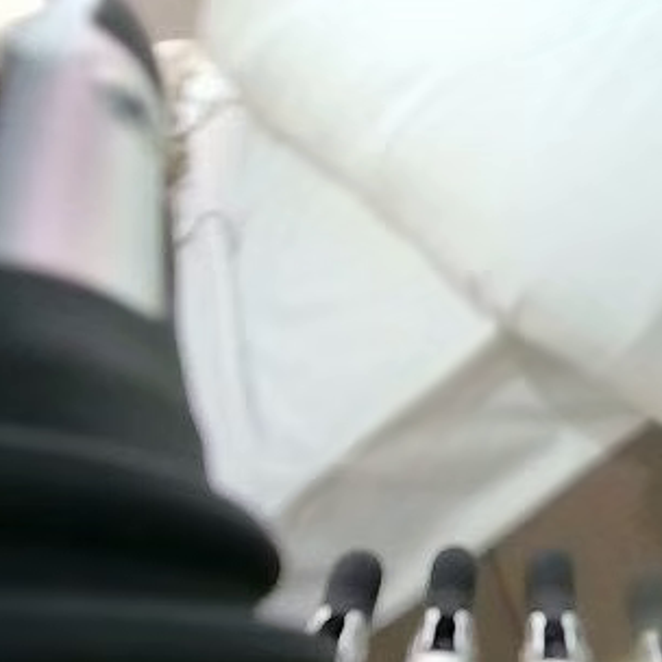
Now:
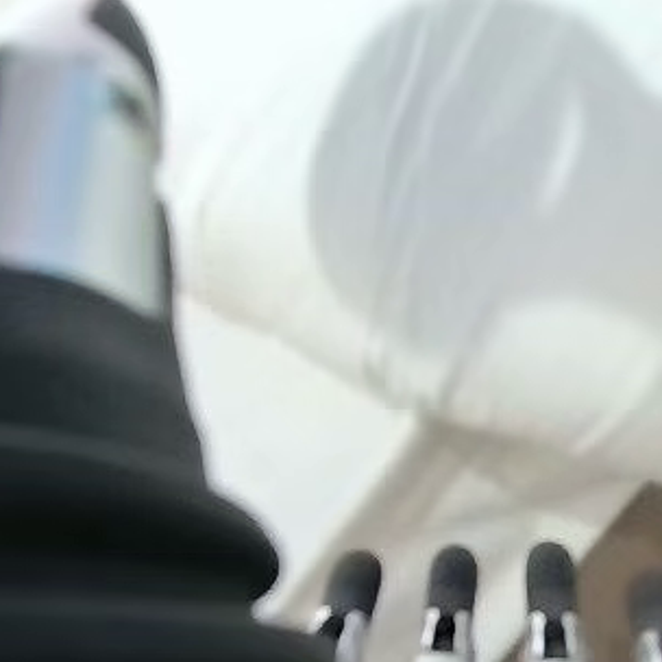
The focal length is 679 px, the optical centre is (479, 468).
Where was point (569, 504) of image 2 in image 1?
[586, 423]
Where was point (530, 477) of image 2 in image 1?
[562, 393]
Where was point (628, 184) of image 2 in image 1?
out of view
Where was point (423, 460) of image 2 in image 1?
[490, 358]
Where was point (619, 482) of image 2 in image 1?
[627, 415]
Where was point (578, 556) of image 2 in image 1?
[582, 462]
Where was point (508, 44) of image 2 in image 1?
[617, 87]
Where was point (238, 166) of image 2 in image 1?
[421, 121]
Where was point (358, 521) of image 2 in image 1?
[435, 389]
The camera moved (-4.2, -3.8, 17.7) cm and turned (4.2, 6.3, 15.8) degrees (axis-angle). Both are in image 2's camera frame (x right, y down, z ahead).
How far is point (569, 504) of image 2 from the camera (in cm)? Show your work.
Match in image 1: (586, 423)
Lens distortion: small
With the camera's turn undone = (586, 423) rotated by (-4.2, -6.3, -15.8) degrees = (502, 456)
Parallax in x = 502 − 569 = -67 px
Pixels from centre = 502 − 479 = 23 px
Depth = (focal length × move right − pixels from centre × move ahead) ÷ parallax = (679 × (-4.2) − 23 × 17.7) ÷ (-67) = (-2851.8 − 407.1) ÷ (-67) = -3258.9 ÷ (-67) = 48.6 cm
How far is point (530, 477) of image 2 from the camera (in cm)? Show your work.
Match in image 1: (562, 393)
Lens distortion: small
With the camera's turn undone = (562, 393) rotated by (-4.2, -6.3, -15.8) degrees = (471, 433)
Parallax in x = 471 − 530 = -59 px
Pixels from centre = 471 − 479 = -8 px
Depth = (focal length × move right − pixels from centre × move ahead) ÷ parallax = (679 × (-4.2) − (-8) × 17.7) ÷ (-59) = (-2851.8 − (-141.6)) ÷ (-59) = -2710.2 ÷ (-59) = 45.9 cm
